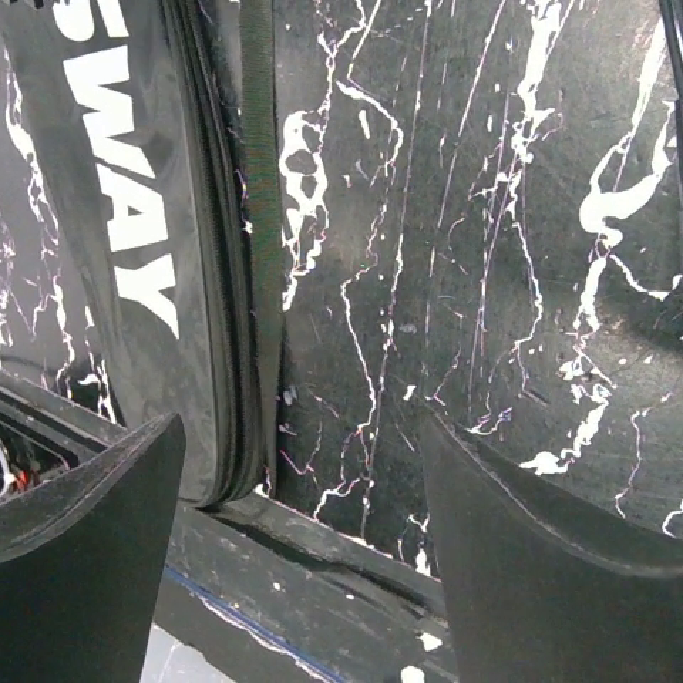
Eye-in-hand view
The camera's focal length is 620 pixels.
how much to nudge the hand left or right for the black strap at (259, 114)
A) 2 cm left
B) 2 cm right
A

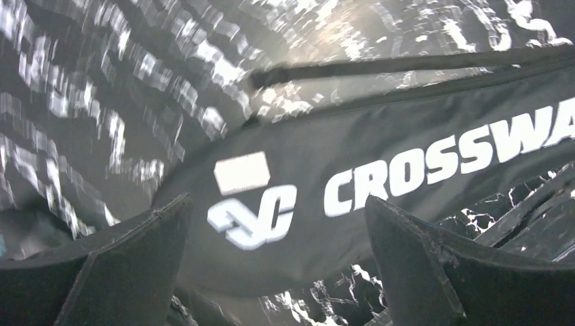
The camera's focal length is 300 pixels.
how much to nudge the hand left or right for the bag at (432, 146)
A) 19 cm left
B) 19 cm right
B

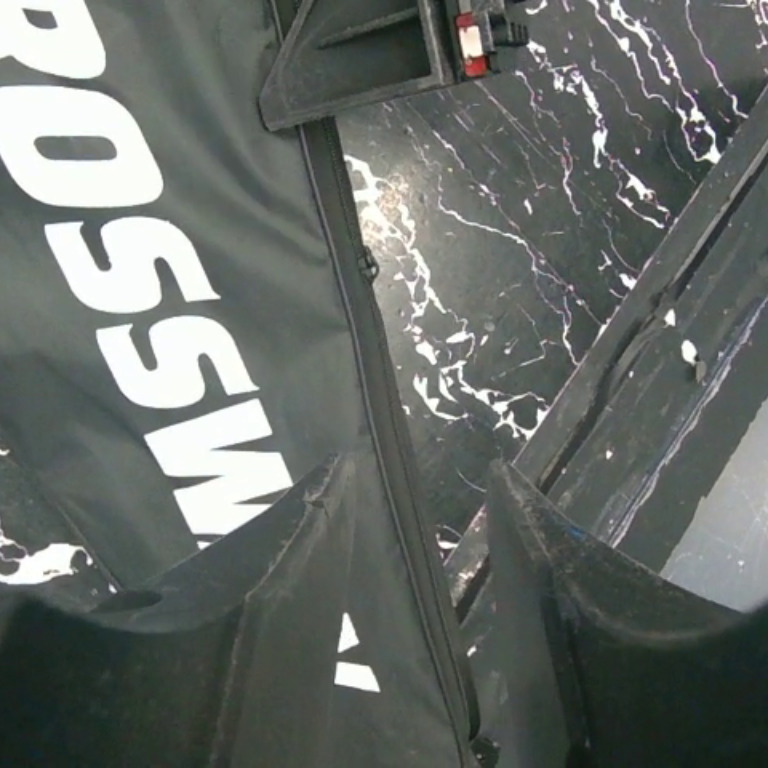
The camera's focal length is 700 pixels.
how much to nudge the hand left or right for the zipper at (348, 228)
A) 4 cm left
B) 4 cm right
A

